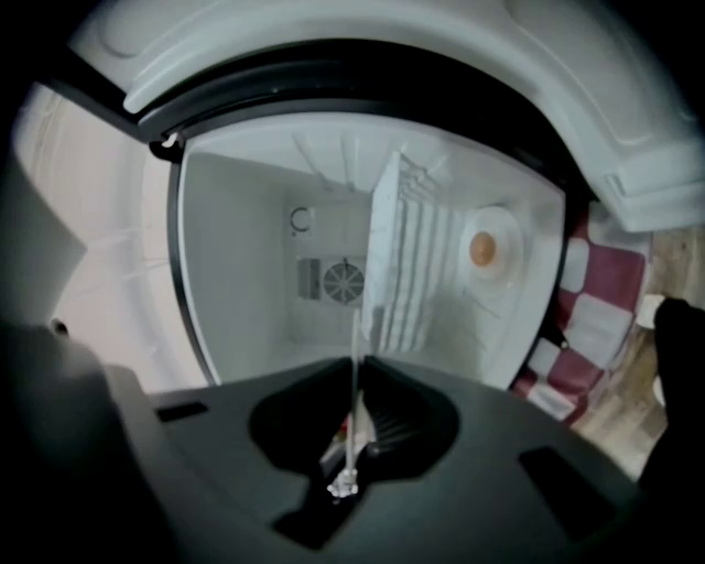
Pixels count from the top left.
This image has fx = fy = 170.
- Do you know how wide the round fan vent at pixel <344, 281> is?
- approximately 8.2 cm
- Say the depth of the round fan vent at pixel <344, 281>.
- approximately 32.7 cm
